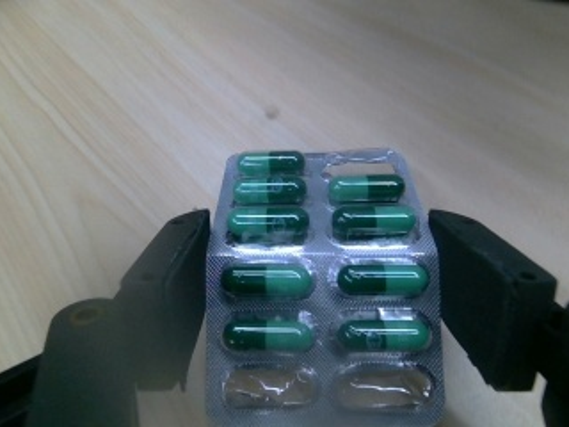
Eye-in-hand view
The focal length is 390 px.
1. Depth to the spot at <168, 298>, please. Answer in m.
roughly 0.068 meters
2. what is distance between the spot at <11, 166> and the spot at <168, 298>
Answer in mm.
roughly 145 millimeters
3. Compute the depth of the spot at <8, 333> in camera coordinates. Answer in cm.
roughly 13.1 centimeters
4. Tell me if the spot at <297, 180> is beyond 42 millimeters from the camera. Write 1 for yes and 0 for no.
1
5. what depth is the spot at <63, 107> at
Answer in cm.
roughly 18.2 centimeters
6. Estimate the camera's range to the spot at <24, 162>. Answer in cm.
roughly 16.8 centimeters
